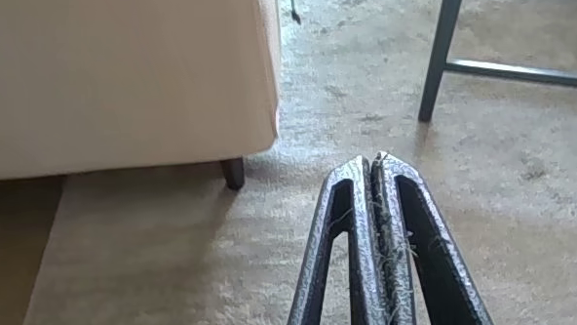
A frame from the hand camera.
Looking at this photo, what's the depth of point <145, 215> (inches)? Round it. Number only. 46
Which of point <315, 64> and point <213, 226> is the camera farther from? point <315, 64>
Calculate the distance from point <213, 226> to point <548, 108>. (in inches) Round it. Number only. 27
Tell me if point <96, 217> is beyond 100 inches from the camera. No.
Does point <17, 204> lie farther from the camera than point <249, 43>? Yes.
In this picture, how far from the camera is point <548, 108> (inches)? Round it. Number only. 49
